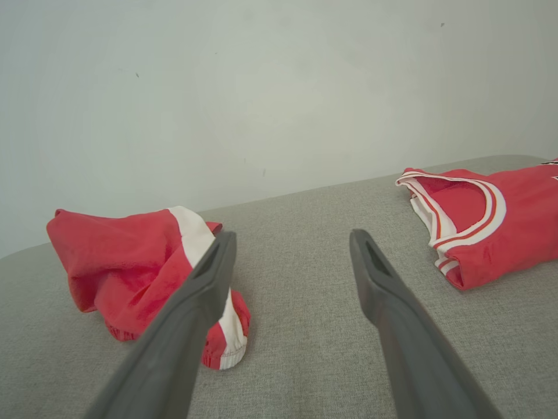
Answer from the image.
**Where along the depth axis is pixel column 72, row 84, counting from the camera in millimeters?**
approx. 606 mm

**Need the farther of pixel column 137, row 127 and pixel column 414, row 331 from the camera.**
pixel column 137, row 127

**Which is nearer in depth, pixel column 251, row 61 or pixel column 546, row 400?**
pixel column 546, row 400

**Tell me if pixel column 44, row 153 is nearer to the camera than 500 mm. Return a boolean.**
false

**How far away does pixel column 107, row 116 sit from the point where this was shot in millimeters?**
approx. 623 mm

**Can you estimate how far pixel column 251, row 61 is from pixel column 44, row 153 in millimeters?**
approx. 511 mm

